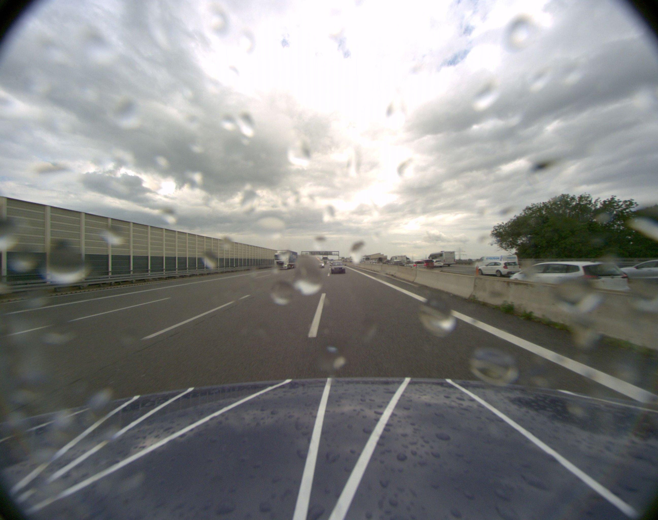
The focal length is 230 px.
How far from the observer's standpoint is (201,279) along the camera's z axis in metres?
23.9

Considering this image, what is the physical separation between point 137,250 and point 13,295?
9078 millimetres

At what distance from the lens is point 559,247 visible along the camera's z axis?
2056 inches

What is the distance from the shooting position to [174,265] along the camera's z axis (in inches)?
1043

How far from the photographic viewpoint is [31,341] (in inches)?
214

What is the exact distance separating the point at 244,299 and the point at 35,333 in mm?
5849

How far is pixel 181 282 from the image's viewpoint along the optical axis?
21174 mm

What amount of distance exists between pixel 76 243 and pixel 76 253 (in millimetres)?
739

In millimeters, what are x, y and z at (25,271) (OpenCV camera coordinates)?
(-18030, 508, 13642)

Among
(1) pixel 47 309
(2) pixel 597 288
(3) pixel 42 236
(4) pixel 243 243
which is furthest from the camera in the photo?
(4) pixel 243 243

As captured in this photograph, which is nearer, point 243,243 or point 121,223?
point 121,223

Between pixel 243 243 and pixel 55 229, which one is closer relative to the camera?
pixel 55 229

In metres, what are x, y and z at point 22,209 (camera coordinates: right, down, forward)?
(-18.04, -3.11, 13.53)

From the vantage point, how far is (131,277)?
20.7 m

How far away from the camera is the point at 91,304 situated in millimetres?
10488

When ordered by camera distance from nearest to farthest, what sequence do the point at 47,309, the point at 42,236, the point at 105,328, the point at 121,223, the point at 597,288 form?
1. the point at 105,328
2. the point at 597,288
3. the point at 47,309
4. the point at 42,236
5. the point at 121,223

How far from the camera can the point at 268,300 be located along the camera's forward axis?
10.00 meters

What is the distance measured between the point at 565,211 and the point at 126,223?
3323 inches

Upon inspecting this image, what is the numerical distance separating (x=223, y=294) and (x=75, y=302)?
268 inches

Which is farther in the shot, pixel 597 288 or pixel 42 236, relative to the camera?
pixel 42 236

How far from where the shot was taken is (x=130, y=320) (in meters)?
7.14

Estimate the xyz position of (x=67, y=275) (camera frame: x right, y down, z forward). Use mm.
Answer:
(-17856, 859, 15725)

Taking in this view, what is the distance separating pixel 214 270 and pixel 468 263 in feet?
161
